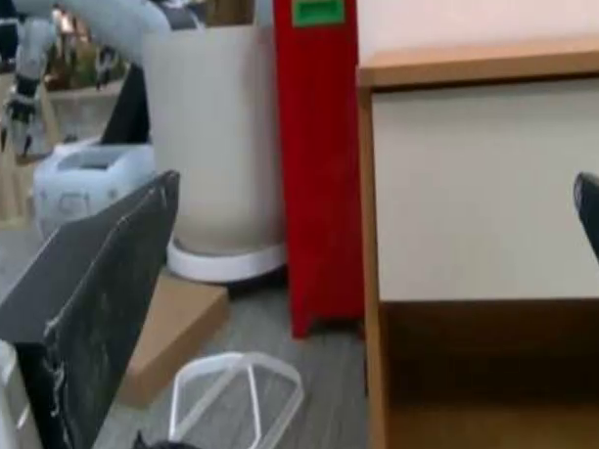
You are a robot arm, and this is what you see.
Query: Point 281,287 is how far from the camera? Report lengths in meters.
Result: Roughly 1.255 meters
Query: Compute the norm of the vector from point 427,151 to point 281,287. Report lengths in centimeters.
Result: Roughly 85.8 centimeters
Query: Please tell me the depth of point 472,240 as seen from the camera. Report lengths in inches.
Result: Roughly 17.4 inches
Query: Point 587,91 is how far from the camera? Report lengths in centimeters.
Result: Roughly 38.6 centimeters
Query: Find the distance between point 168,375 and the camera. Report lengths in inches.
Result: Roughly 39.7 inches
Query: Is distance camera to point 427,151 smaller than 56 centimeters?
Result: Yep
